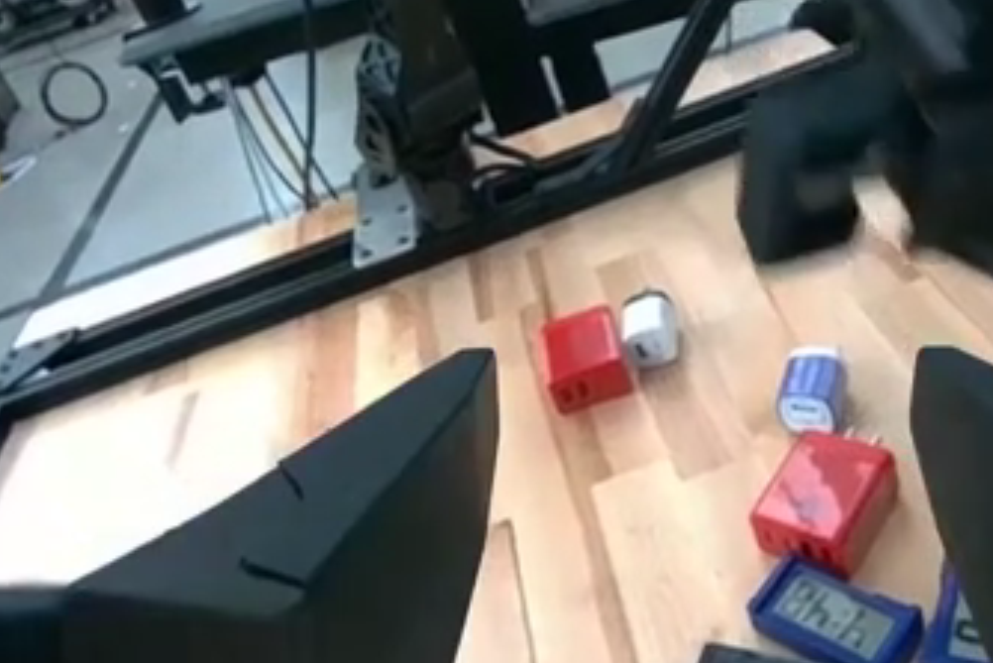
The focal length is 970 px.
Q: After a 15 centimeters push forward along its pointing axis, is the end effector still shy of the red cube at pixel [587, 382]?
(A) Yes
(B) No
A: A
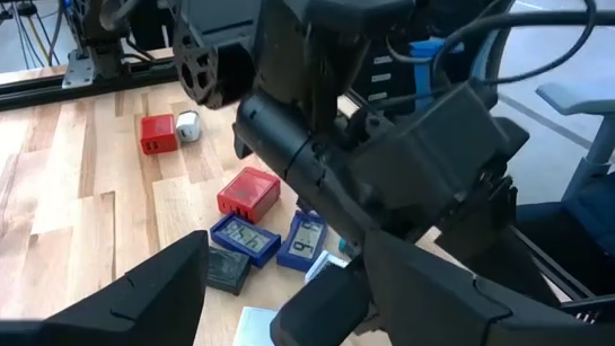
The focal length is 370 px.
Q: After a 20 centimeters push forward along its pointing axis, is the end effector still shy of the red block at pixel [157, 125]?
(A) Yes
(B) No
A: A
